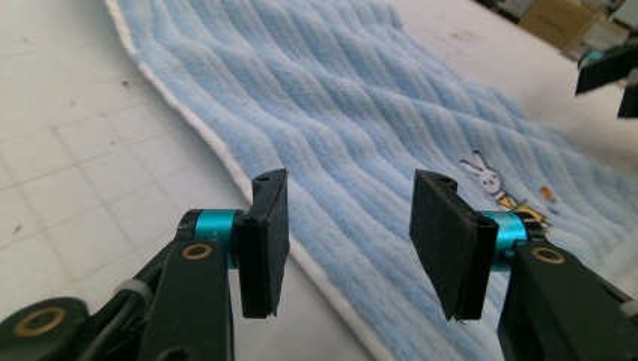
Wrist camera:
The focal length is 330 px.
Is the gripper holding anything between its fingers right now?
No, nothing is held.
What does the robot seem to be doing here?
It seems to be getting ready to handle or fold a striped blue towel on a table.
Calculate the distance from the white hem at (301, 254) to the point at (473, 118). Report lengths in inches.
~6.6 inches.
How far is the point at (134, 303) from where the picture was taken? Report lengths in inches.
~2.4 inches.
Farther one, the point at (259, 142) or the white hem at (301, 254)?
The point at (259, 142).
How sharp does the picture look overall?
Somewhat soft and slightly blurry.
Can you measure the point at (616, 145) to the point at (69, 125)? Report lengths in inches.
~16.1 inches.
